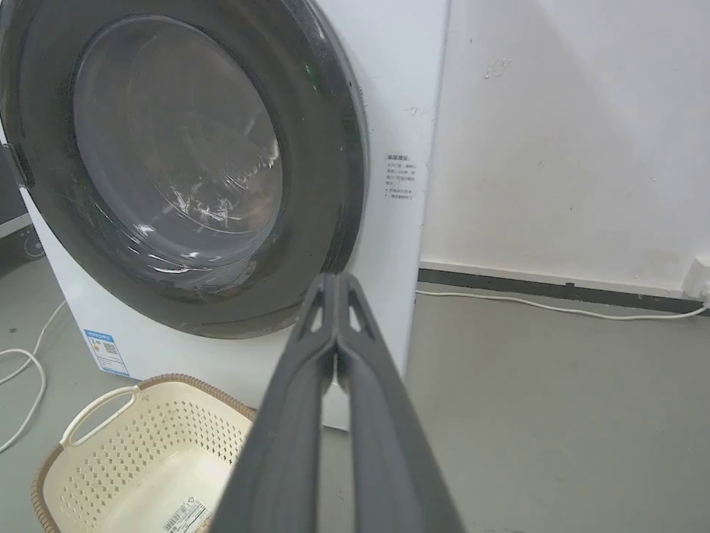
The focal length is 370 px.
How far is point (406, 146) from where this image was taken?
1.193 feet

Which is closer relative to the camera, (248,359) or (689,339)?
(248,359)

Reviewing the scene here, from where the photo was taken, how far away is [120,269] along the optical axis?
50.1cm

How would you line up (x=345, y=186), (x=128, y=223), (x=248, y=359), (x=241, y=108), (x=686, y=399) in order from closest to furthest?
(x=345, y=186)
(x=241, y=108)
(x=128, y=223)
(x=248, y=359)
(x=686, y=399)

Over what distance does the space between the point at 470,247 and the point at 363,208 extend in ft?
2.250

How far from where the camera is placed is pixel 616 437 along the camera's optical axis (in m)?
0.657

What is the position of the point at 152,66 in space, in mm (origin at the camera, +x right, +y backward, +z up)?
(-241, -407, 240)

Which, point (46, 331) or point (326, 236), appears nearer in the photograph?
point (326, 236)

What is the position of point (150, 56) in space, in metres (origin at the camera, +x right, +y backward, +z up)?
(-0.240, -0.399, 0.247)

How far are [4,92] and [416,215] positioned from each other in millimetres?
526

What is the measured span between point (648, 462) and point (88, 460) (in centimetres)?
88.2

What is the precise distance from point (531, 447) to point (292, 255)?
1.799 ft

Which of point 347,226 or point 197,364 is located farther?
point 197,364

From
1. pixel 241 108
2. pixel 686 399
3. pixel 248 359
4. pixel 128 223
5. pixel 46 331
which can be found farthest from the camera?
pixel 46 331

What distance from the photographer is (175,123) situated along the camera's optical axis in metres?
0.449

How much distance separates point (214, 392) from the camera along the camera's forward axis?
1.751ft

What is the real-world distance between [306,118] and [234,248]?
24.3cm

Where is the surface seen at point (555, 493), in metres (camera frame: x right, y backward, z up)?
(0.312, -0.574, -0.354)

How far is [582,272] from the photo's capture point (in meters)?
0.953

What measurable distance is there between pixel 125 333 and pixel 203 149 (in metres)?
0.388

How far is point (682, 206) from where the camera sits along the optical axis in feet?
2.748

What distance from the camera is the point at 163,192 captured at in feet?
1.676

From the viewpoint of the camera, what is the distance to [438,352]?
0.839 metres
